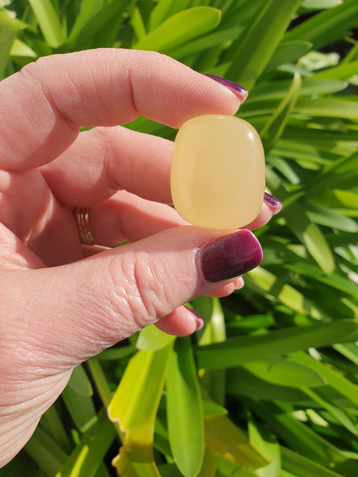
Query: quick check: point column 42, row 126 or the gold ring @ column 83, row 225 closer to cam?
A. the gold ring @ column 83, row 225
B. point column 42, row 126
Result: B.
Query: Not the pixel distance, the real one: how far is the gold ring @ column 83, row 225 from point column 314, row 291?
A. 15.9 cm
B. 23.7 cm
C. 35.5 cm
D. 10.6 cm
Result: D.
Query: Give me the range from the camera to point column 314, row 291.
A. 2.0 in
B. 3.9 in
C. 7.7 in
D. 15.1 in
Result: C.
